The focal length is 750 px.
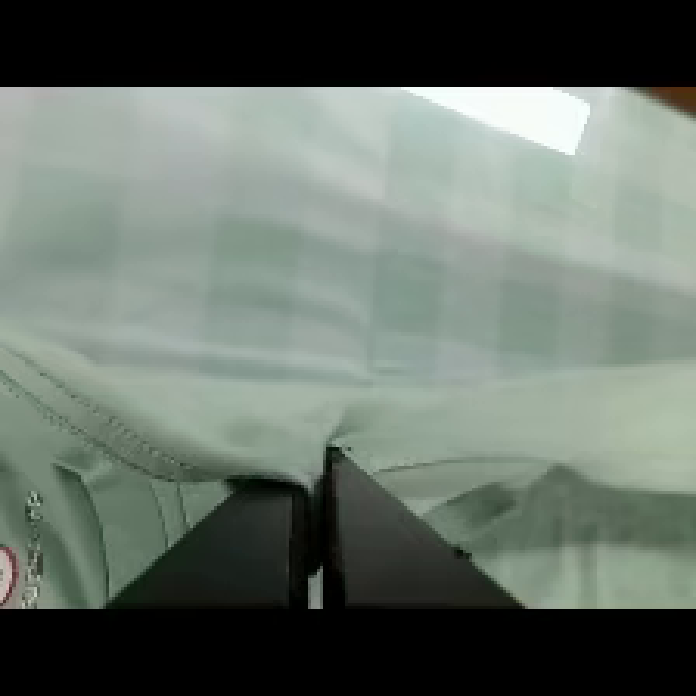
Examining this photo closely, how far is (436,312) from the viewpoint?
0.35m

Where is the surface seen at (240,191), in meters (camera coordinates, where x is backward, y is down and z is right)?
(-0.304, -0.069, -0.034)

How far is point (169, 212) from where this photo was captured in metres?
0.29

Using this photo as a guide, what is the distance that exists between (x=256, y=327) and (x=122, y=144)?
8.7 centimetres

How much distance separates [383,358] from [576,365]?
12.0 cm

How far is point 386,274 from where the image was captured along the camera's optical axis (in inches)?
13.29

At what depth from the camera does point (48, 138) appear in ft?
0.88

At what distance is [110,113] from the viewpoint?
279 mm

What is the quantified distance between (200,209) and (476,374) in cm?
15.4

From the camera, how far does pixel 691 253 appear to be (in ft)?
1.44

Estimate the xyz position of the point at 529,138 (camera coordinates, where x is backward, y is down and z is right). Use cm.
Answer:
(-38.1, -11.4, 10.5)

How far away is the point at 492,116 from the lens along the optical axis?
0.37 metres

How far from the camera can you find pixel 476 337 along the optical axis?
36.2 cm

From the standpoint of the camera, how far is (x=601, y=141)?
405mm

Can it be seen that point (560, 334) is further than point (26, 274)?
Yes

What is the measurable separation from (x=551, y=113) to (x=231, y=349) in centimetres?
21.8

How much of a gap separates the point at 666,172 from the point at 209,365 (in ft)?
0.98

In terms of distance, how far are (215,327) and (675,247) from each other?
0.29 meters

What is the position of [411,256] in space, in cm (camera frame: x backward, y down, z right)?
(-34.4, -4.8, 4.0)

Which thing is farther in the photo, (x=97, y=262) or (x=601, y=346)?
(x=601, y=346)
